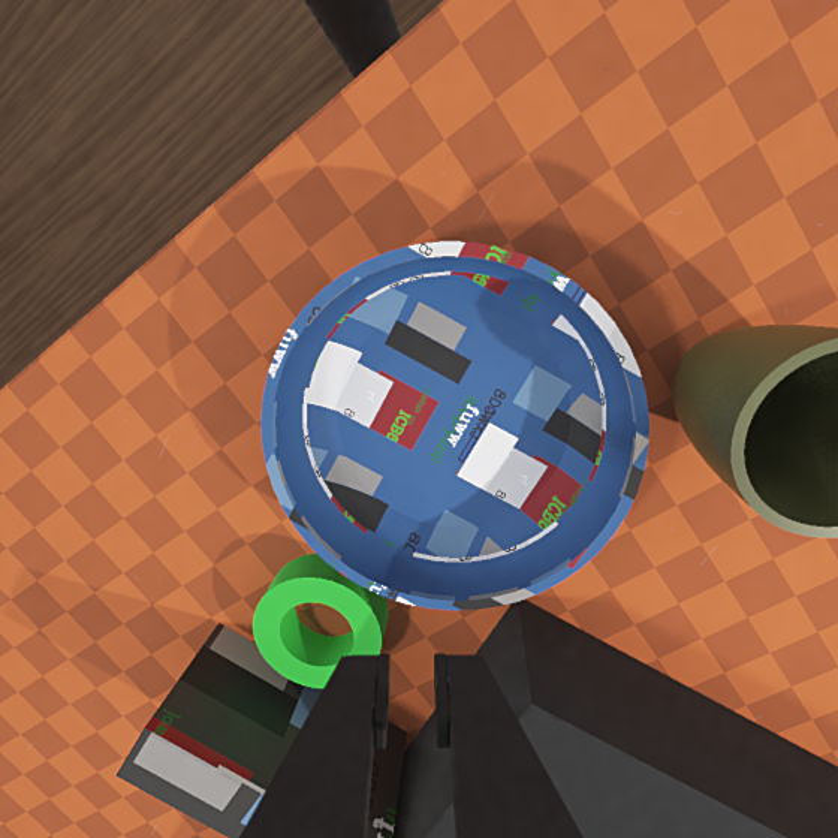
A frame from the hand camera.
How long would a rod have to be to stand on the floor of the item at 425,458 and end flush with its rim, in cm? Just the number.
2.7
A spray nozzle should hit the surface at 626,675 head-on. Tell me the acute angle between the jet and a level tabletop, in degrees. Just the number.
0
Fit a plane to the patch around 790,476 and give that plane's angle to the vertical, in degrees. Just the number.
5
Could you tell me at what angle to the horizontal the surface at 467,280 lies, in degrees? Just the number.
45
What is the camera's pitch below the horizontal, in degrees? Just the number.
73
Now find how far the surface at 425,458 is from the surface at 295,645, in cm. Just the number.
10.4
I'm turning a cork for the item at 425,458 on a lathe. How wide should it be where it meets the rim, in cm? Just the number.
11.9
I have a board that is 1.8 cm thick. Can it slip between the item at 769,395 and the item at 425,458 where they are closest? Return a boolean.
false
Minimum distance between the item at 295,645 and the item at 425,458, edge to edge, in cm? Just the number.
1.8
